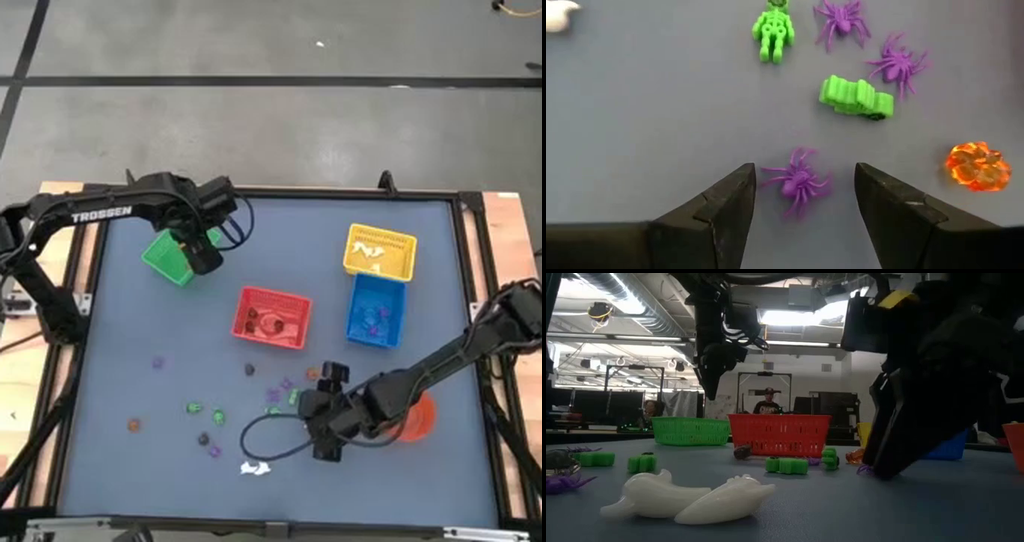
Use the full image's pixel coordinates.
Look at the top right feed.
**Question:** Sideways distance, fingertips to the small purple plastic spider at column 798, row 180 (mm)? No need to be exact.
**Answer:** 4 mm to the left

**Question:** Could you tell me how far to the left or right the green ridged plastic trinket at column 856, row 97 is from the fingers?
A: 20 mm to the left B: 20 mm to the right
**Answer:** B

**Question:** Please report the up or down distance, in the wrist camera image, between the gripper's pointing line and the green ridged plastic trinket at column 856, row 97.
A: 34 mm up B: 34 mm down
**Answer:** A

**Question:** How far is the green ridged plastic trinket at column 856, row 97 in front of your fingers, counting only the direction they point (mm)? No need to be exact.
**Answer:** 6 mm

